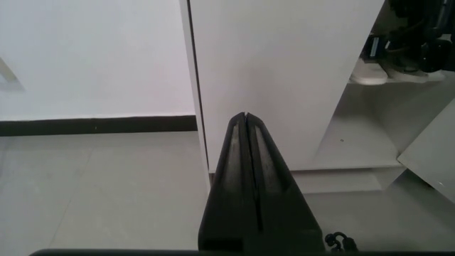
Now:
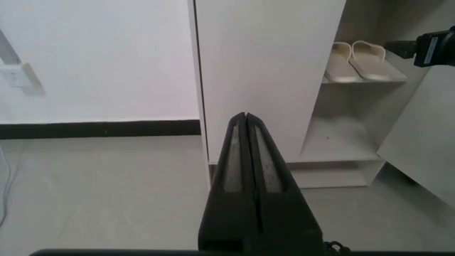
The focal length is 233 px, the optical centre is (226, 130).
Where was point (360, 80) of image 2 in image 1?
[388, 80]
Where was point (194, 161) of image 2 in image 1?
[193, 162]
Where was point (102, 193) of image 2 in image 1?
[93, 198]
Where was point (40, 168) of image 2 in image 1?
[26, 169]
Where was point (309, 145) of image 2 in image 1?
[322, 150]
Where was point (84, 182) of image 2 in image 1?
[74, 186]
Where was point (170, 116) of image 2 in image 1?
[165, 112]
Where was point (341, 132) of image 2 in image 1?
[358, 134]
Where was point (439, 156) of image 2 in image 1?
out of view
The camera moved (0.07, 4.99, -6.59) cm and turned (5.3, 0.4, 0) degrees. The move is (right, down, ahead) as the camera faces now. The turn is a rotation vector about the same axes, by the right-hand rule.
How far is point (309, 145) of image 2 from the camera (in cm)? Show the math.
Same point in image 1: (322, 150)
Lens distortion: small
With the camera's turn undone = (322, 150) rotated by (-5.3, -0.4, 0) degrees = (321, 172)
Shift in y = 172 − 145 = 27 px
Pixels from centre = 172 − 130 = 42 px
Depth = (focal length × move down − pixels from centre × move ahead) / shift = (233 × 4.99 − 42 × (-6.59)) / 27 = (1162.67 − (-276.78)) / 27 = 1439.45 / 27 = 53.3 cm
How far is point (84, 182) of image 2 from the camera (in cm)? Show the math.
Same point in image 1: (74, 186)
Lens distortion: small
With the camera's turn undone = (74, 186) rotated by (-5.3, -0.4, 0) degrees = (67, 210)
Shift in y = 210 − 182 = 28 px
Pixels from centre = 210 − 130 = 80 px
Depth = (focal length × move down − pixels from centre × move ahead) / shift = (233 × 4.99 − 80 × (-6.59)) / 28 = (1162.67 − (-527.2)) / 28 = 1689.87 / 28 = 60.4 cm
